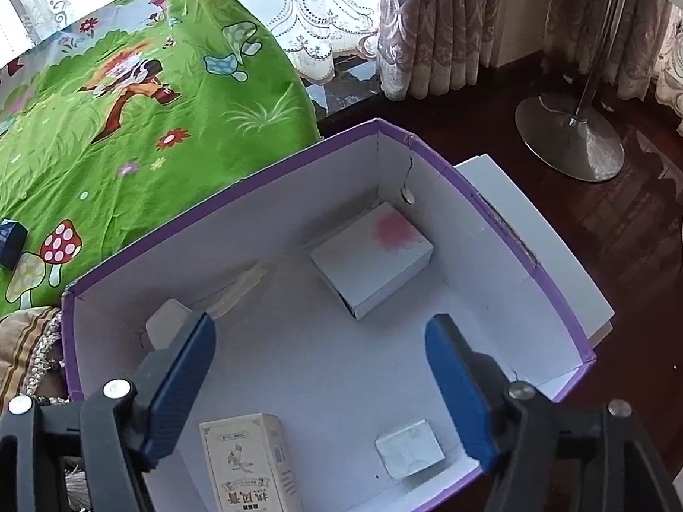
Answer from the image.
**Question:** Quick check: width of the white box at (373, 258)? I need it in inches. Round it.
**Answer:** Approximately 3 in.

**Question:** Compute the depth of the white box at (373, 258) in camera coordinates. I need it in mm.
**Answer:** Looks like 302 mm.

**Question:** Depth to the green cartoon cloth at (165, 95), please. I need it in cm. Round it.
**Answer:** Looks like 37 cm.

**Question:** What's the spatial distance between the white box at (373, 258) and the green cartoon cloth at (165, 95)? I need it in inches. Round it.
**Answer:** Around 11 in, point to point.

